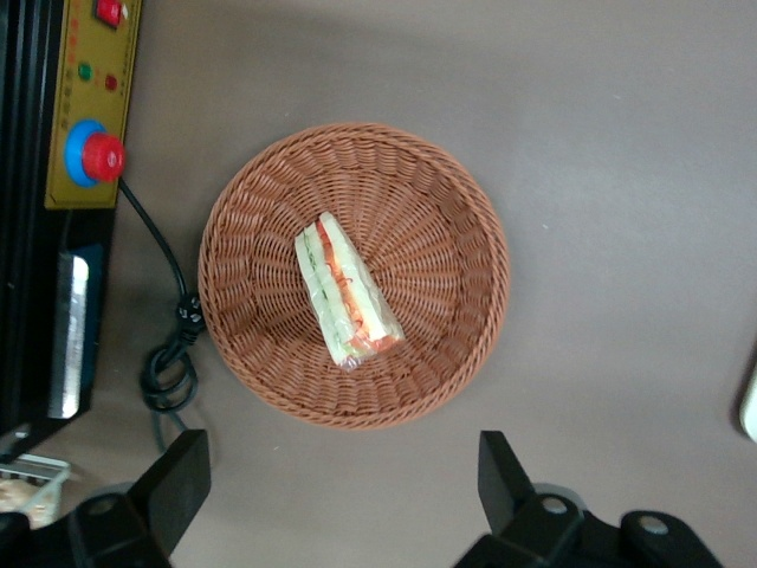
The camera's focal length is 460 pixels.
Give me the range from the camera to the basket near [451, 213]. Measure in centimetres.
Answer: Roughly 44.9 cm.
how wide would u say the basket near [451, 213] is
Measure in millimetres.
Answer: Close to 291 mm.
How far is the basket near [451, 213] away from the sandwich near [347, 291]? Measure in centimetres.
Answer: I get 13.7 cm.
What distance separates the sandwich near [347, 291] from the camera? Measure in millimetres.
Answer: It's about 390 mm away.
